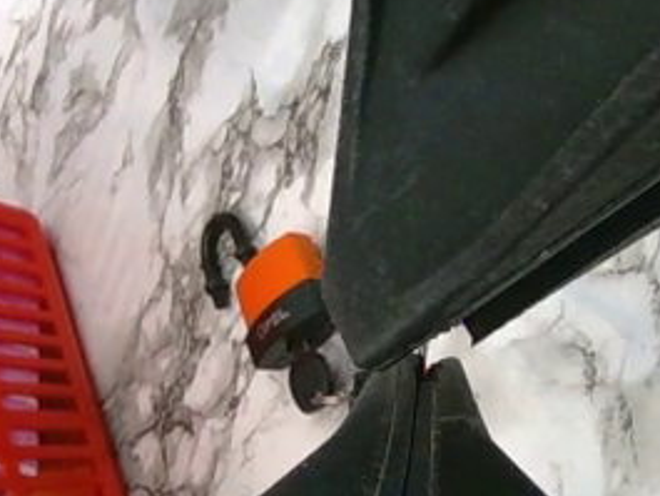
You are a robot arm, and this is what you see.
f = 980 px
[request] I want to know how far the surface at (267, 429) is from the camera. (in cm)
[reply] The surface at (267, 429) sits about 43.1 centimeters away.
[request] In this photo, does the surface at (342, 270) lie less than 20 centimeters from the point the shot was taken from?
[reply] yes
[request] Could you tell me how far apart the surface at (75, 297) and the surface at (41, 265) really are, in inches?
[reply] 1.0 inches
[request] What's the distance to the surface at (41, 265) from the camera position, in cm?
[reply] About 53.0 centimeters from the camera.
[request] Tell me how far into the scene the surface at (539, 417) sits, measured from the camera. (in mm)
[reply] 341 millimeters.
